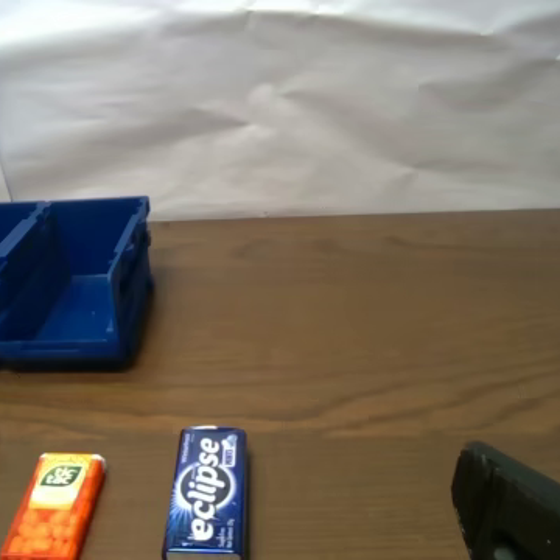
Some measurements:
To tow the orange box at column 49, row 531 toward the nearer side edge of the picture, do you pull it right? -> no
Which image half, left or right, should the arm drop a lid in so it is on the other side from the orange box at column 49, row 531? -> right
